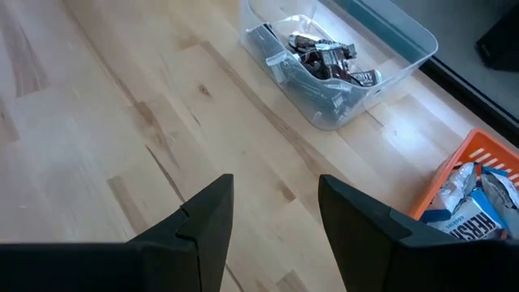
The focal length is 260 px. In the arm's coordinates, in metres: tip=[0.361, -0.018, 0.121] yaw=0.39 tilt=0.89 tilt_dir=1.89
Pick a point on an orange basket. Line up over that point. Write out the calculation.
Orange basket: at (482, 150)
Going straight down, the gripper lands at: (256, 244)
Offset right in the image ≈ 0.214 m
Offset up in the image ≈ 0.084 m
Image right, in the arm's axes = (cos(yaw), sin(yaw)) = (cos(0.39), sin(0.39)) = (0.925, 0.380)
Image up, in the arm's axes = (-sin(yaw), cos(yaw)) = (-0.380, 0.925)
Move = offset right × image right + offset up × image up = 0.214 × (0.925, 0.380) + 0.084 × (-0.380, 0.925) = (0.166, 0.159) m
Goal = tip + move = (0.361, -0.018) + (0.166, 0.159) = (0.527, 0.141) m
Length of the move = √(0.166² + 0.159²) = 0.230 m
Lined up already (within 0.02 m)? 0.230 ≥ 0.02, so no
